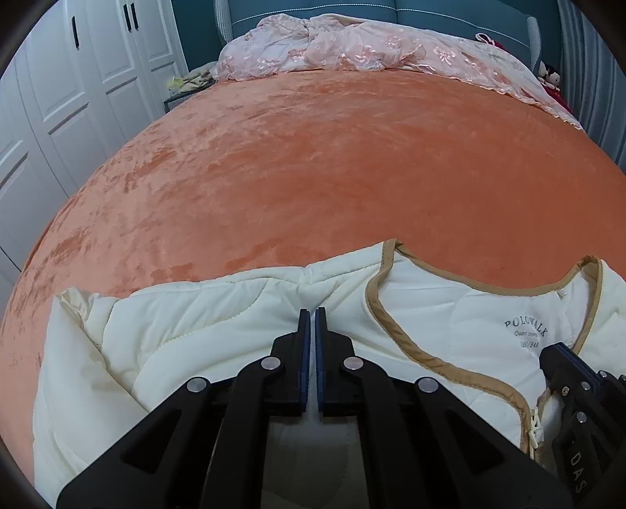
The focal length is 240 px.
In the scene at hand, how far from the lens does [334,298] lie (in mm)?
125

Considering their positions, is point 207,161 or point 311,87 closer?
point 207,161

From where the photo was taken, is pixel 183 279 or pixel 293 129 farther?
pixel 293 129

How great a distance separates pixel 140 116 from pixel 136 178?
1243 millimetres

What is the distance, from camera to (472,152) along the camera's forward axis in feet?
0.70

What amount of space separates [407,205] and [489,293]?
8.7cm

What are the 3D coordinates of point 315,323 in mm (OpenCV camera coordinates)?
(1, 30, 104)

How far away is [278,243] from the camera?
0.516 feet

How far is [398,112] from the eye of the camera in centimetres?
30.5

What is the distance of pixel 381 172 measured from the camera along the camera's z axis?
19.8 centimetres

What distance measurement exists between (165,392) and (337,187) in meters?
0.18

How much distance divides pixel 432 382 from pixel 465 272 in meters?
0.09

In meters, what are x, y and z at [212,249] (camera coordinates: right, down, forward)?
(-0.072, -0.005, 0.161)

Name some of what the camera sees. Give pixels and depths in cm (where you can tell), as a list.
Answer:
- cream quilted jacket (219, 336): 11.2 cm
- pink lace cover (352, 51)
- orange bed cover (313, 165): 21.6 cm
- doll (550, 74)
- blue headboard (430, 12)

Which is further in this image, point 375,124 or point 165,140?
point 165,140

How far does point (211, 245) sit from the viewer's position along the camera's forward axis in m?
0.16

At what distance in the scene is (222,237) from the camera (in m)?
0.17

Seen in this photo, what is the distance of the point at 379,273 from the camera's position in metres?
0.13
